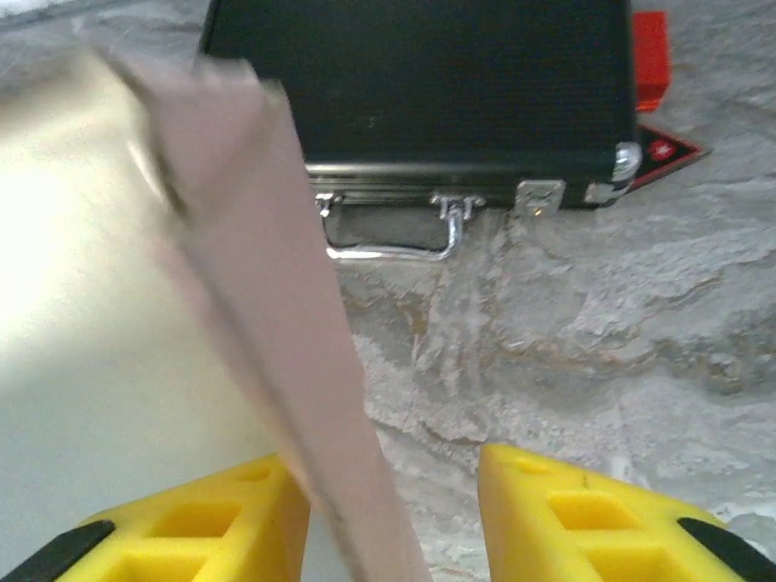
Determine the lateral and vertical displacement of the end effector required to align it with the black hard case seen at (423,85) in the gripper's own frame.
Right 0.021 m / up 0.063 m.

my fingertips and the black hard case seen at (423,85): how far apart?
0.261 m.

